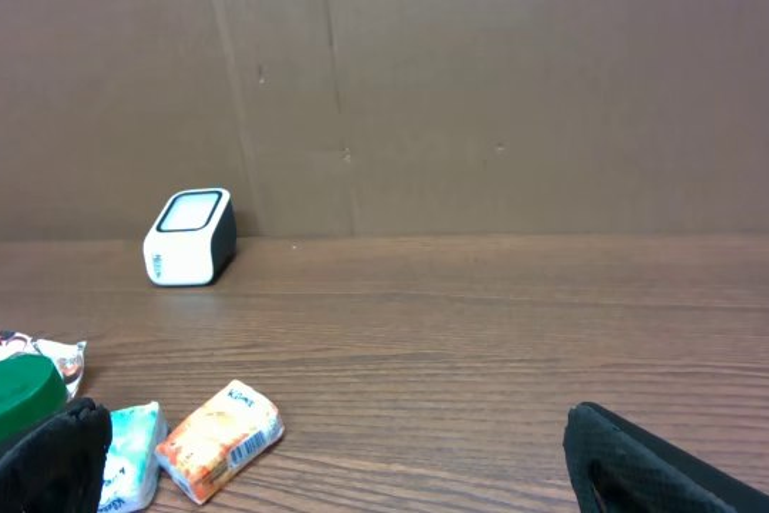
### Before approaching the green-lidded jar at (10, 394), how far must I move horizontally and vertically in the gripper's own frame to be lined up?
Left by 20.8 centimetres; down by 12.5 centimetres.

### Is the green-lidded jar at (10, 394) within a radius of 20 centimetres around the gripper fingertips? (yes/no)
No.

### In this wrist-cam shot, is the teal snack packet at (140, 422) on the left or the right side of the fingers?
Left.

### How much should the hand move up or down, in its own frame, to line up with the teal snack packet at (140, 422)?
Down by 17.1 centimetres.

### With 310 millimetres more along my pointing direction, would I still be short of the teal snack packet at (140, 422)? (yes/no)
No.

